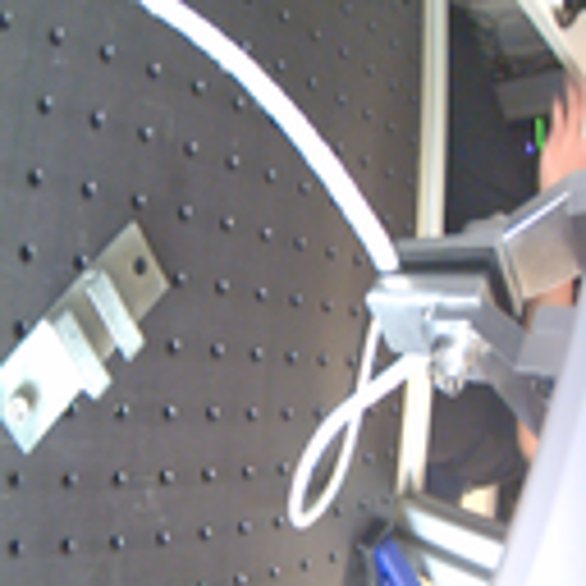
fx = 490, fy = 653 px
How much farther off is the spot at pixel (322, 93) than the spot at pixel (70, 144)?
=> about 8.7 cm
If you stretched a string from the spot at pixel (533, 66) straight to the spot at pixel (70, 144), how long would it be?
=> about 129.2 cm
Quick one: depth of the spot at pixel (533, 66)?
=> about 115.8 cm
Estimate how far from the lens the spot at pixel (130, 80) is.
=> about 20.9 cm
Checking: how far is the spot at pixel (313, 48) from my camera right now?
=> about 27.5 cm
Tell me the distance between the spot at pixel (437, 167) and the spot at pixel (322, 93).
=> about 11.8 cm
